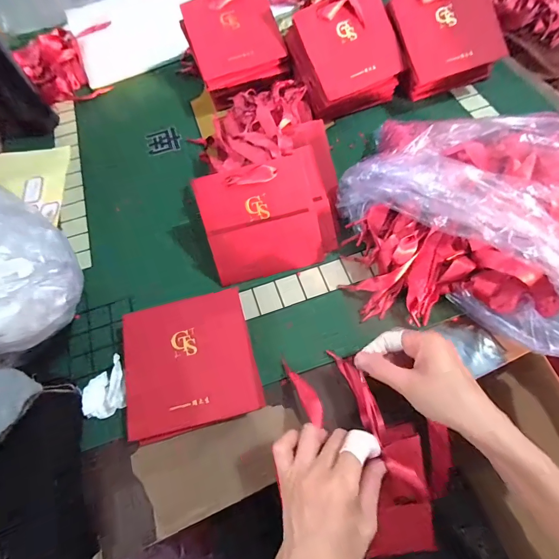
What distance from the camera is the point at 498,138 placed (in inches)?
14.37

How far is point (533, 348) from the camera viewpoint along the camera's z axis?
1.178 ft

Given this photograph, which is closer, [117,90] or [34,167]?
[34,167]

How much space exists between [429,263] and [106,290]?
43.1cm

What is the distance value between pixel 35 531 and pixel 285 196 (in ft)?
1.536

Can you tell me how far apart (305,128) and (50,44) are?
1.857ft

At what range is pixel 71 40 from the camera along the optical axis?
2.114ft

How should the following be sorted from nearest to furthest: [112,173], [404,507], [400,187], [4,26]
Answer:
1. [404,507]
2. [400,187]
3. [112,173]
4. [4,26]

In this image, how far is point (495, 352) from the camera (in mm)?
381

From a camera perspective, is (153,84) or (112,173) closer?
(112,173)

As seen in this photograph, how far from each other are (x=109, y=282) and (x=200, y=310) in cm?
18.4

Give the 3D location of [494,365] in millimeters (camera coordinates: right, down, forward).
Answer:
(241, 97, 376)

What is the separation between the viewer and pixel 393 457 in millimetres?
308

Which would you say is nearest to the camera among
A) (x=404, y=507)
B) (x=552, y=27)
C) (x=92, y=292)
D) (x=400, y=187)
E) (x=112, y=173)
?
(x=404, y=507)

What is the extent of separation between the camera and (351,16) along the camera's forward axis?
0.508 metres

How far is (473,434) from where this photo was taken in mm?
285

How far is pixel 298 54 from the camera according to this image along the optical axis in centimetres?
51.7

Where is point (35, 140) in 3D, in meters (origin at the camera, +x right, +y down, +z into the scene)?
(-0.441, -0.251, 0.606)

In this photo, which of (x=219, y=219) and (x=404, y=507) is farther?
(x=219, y=219)

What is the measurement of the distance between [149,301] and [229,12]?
1.562 feet

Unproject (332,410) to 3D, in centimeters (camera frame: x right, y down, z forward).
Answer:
(6.0, 14.9, 38.0)

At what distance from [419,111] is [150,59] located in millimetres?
571

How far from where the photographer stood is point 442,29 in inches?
19.91
